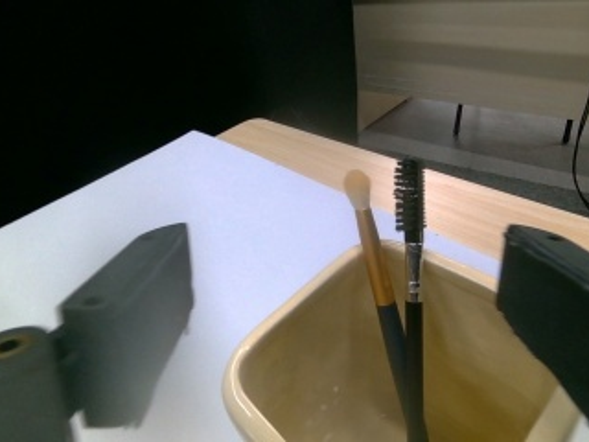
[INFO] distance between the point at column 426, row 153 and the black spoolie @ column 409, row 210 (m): 1.63
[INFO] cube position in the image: cube not visible
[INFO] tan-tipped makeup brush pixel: column 372, row 267
